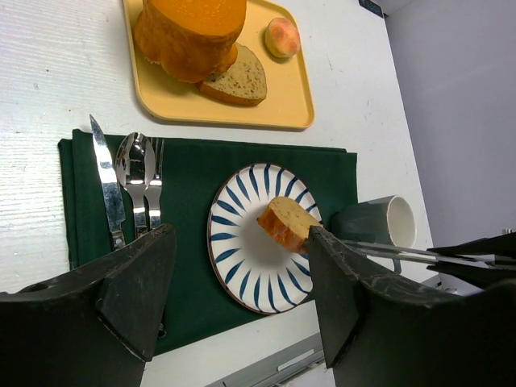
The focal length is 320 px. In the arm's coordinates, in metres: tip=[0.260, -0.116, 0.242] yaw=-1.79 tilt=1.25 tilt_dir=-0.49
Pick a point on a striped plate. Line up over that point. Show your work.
Striped plate: pixel (266, 277)
Where the gripper would land: (109, 259)
Error right in the picture ≈ 0.196 m
Error up in the picture ≈ -0.015 m
Picture right, in the arm's axes = (cos(yaw), sin(yaw)) = (cos(-1.79), sin(-1.79)) = (-0.217, -0.976)
Picture up, in the arm's axes = (-sin(yaw), cos(yaw)) = (0.976, -0.217)
Move = error right × picture right + error up × picture up = 0.196 × (-0.217, -0.976) + (-0.015) × (0.976, -0.217) = (-0.057, -0.188) m
New position = tip + move = (0.260, -0.116) + (-0.057, -0.188) = (0.203, -0.304) m
Distance to move = √((-0.057)² + (-0.188)²) = 0.196 m
Lined up already (within 0.02 m)? 0.196 ≥ 0.02, so no
